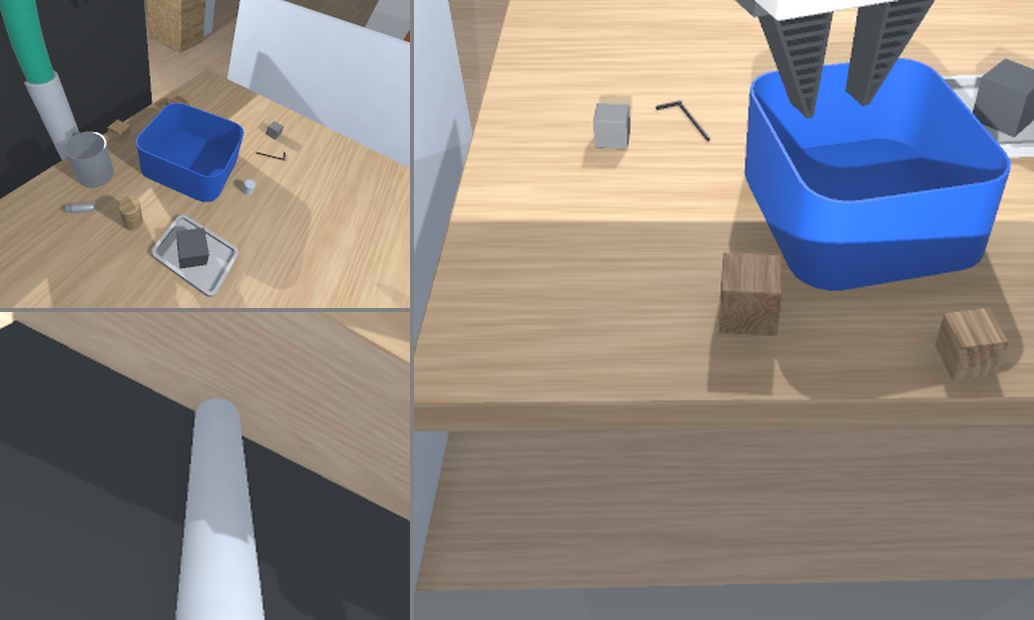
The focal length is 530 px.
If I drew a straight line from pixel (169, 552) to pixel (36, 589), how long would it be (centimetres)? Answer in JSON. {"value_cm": 17.9}
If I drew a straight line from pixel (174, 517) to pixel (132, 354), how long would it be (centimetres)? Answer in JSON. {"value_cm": 45.1}
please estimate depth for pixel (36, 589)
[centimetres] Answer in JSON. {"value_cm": 43.5}
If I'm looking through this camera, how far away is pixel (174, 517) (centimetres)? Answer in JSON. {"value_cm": 65.3}
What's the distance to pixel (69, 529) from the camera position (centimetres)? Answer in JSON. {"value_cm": 52.7}
